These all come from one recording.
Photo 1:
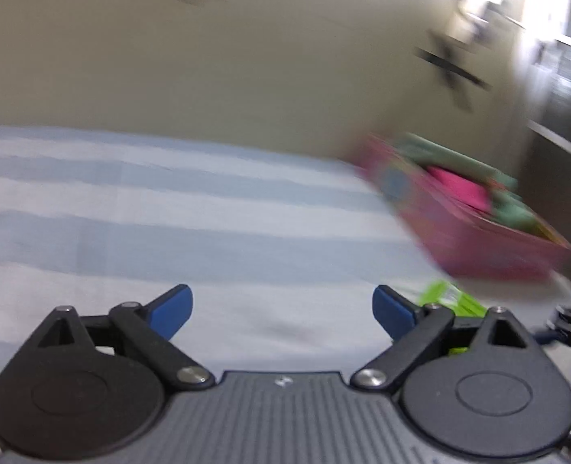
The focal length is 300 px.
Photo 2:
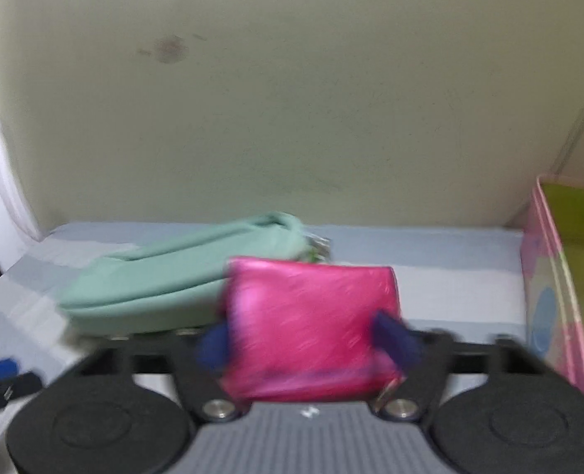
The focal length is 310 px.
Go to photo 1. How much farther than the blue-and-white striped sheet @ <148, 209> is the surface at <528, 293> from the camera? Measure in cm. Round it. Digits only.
7
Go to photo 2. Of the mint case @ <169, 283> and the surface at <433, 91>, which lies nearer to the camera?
mint case @ <169, 283>
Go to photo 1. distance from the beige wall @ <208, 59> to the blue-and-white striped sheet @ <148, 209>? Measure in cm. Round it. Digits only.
26
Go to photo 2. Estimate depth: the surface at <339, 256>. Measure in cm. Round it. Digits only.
27
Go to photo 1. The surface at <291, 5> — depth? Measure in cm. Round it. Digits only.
36
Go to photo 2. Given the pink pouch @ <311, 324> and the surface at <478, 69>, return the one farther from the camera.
surface at <478, 69>
